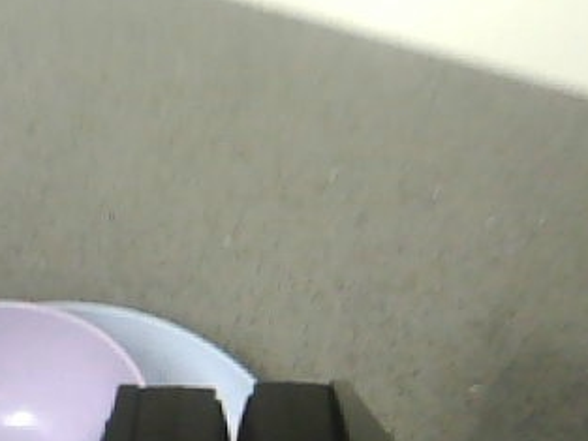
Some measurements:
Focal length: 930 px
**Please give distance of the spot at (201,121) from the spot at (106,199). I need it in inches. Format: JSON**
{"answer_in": 3.6}

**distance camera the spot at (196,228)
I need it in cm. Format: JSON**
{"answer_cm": 51.0}

